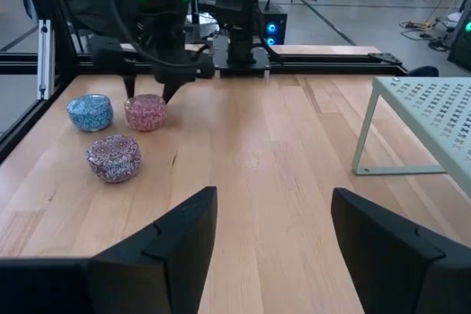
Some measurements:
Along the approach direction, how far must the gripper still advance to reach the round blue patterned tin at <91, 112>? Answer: 13.0 in
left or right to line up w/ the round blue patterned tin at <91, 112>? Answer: left
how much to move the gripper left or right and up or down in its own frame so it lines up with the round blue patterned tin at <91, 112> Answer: left: 9.8 in, down: 1.7 in
